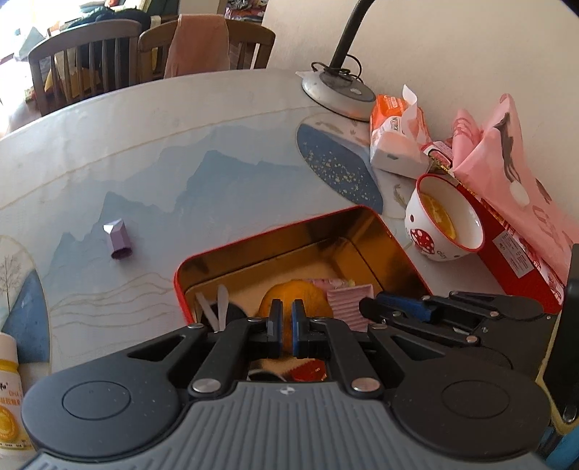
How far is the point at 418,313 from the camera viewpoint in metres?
0.177

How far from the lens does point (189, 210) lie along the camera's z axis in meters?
0.260

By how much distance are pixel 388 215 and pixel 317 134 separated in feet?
0.545

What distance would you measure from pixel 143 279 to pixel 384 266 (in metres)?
0.220

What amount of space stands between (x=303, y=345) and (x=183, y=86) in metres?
0.454

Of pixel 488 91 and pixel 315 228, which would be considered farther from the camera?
pixel 488 91

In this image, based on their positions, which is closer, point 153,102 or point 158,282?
point 158,282

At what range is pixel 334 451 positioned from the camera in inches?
1.57

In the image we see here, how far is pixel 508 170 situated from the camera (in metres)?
0.261

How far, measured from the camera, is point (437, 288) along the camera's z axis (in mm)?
293

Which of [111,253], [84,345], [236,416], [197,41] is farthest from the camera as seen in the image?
[197,41]

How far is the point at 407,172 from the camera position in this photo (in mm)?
377

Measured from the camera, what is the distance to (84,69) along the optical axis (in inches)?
24.97

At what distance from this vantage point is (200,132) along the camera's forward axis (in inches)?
12.89

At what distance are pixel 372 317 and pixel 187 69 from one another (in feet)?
2.752

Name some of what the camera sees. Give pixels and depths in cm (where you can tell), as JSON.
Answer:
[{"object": "red tin", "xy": [275, 236], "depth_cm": 20.7}, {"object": "yellow bottle", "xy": [9, 391]}, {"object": "small purple block", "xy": [118, 240], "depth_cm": 20.5}, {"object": "ribbed pink block", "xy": [349, 302], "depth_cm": 22.0}]

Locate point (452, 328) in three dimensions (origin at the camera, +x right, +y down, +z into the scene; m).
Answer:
(0.123, 0.065, 0.166)

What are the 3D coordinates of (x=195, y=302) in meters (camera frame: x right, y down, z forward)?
(-0.068, 0.046, 0.192)
